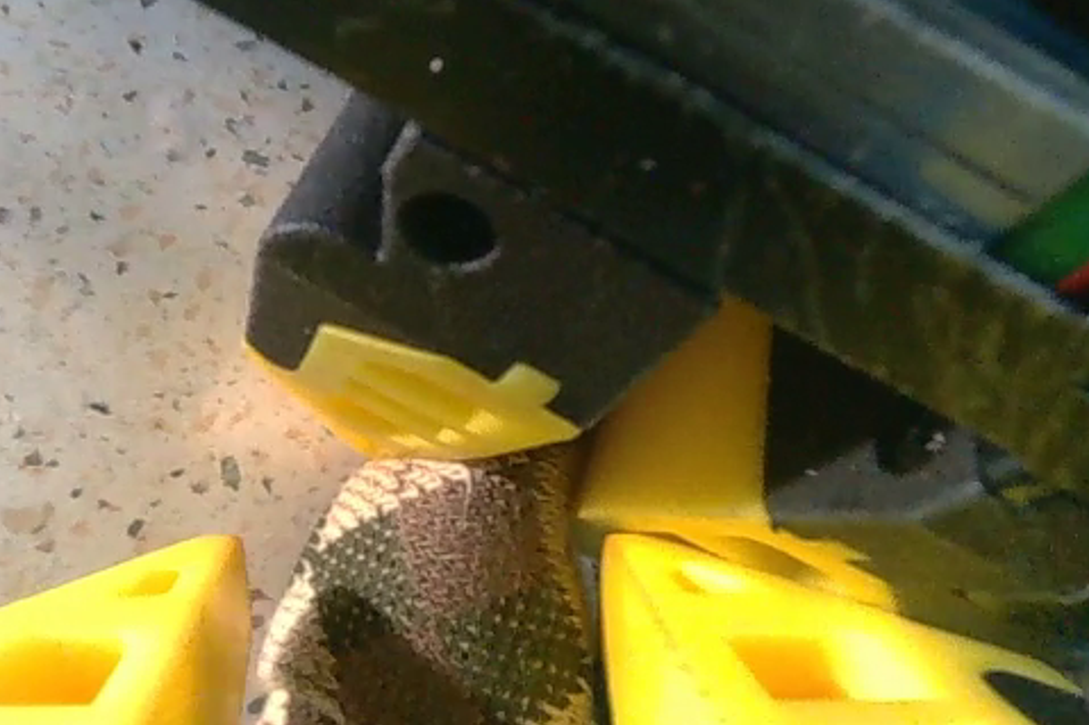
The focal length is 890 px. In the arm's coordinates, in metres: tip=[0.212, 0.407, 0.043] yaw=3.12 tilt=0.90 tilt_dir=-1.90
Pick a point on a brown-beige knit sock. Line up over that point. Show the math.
Brown-beige knit sock: at (426, 653)
Where the gripper would land: (426, 582)
Error right in the picture ≈ -0.002 m
Error up in the picture ≈ -0.007 m
Picture right, in the arm's axes = (cos(yaw), sin(yaw)) = (cos(3.12), sin(3.12)) = (-1.000, 0.022)
Picture up, in the arm's axes = (-sin(yaw), cos(yaw)) = (-0.022, -1.000)
Move = error right * picture right + error up * picture up = -0.002 * (-1.000, 0.022) + (-0.007) * (-0.022, -1.000) = (0.002, 0.007) m
Target = tip + move = (0.212, 0.407) + (0.002, 0.007) = (0.214, 0.414) m
Length of the move = sqrt(0.002^2 + 0.007^2) = 0.007 m
Lined up before moving (within 0.02 m)? 0.007 < 0.02, so yes
